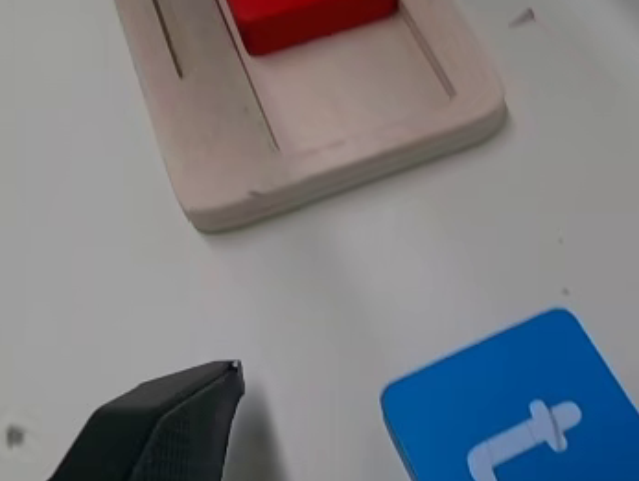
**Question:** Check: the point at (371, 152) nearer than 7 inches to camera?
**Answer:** yep

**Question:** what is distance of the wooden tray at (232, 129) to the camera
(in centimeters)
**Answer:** about 14.5 centimeters

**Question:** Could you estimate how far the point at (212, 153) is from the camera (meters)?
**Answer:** about 0.142 meters

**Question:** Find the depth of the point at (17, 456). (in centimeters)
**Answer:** about 12.2 centimeters

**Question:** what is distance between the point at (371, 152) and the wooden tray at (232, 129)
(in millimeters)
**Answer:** about 27 millimeters

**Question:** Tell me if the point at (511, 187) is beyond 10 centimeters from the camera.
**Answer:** yep

